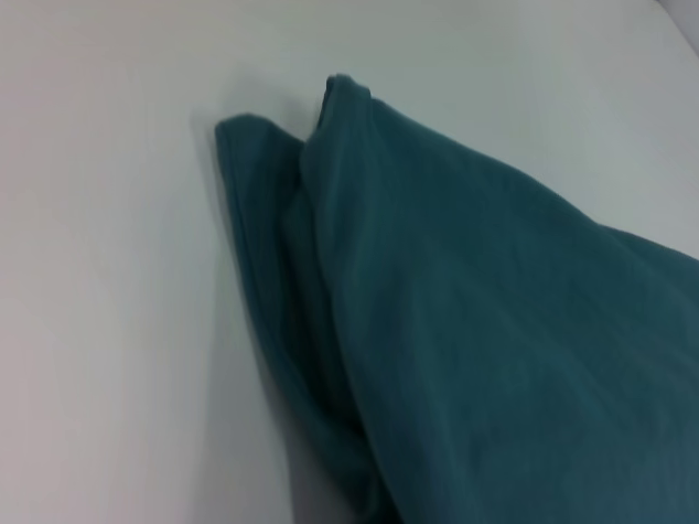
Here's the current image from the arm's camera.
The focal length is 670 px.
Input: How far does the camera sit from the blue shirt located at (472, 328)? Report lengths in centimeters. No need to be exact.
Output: 28 cm.
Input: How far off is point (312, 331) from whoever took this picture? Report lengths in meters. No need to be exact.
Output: 0.24 m.
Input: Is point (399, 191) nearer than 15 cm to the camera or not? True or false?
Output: False.
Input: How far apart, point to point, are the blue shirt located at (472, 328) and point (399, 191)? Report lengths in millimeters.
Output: 71 mm.
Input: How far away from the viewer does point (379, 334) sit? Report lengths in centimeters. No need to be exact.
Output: 24 cm.
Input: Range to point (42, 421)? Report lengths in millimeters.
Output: 169 mm.
